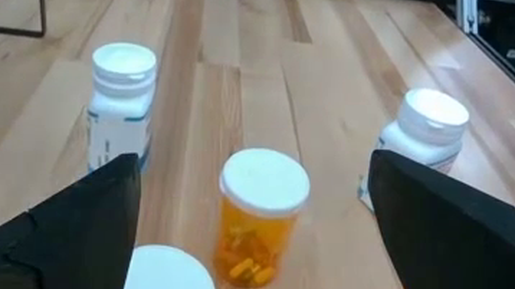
(1) Lateral offset direction of the white bottle at <423, 135> relative to the TCP: left or right?
Solution: Right
(2) Lateral offset direction of the white cap at <262, 179> relative to the TCP: left or right?
Solution: Right
(3) Find the distance between the white bottle at <423, 135> and the camera. Use millimeters.
Solution: 277 mm
(4) If the end effector travels 50 mm straight along where it's pointed, does it stop short of the white cap at <262, 179>?
Solution: Yes
